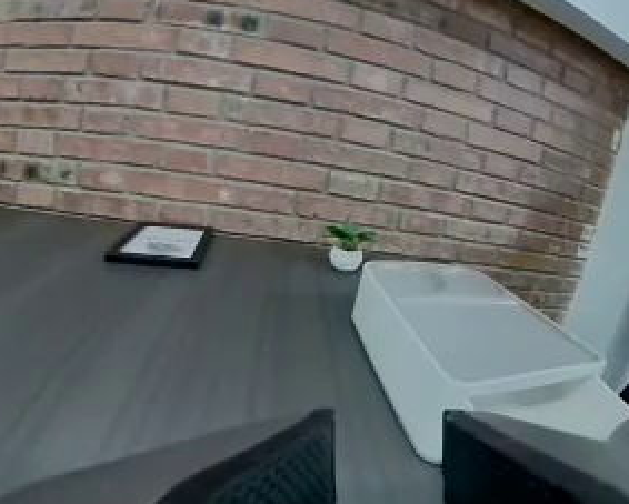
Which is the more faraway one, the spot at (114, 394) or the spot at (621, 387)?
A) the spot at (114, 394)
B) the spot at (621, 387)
B)
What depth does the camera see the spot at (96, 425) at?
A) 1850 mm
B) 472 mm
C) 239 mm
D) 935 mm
C)
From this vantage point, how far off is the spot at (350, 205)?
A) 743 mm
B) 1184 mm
A)
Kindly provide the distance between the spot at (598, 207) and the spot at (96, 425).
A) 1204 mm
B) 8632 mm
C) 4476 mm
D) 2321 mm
A)
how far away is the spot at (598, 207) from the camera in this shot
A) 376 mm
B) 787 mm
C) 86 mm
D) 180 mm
B)
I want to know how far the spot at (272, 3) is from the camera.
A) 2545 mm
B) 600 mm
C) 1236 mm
B)
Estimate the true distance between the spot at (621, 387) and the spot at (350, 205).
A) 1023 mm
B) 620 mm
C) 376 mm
A)
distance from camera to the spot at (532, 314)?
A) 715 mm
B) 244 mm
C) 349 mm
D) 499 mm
C)
